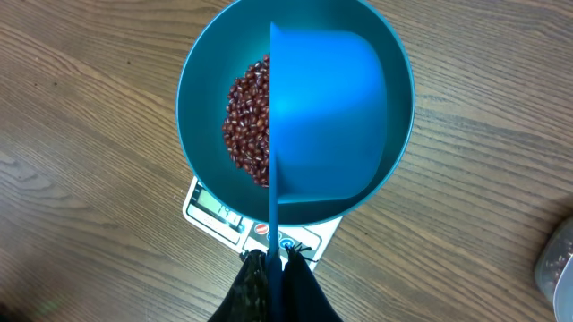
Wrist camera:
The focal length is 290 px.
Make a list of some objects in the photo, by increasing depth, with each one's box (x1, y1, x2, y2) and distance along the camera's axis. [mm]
1. teal bowl: [176, 0, 415, 225]; 233 mm
2. red beans: [222, 55, 269, 188]; 251 mm
3. white digital kitchen scale: [183, 177, 342, 267]; 311 mm

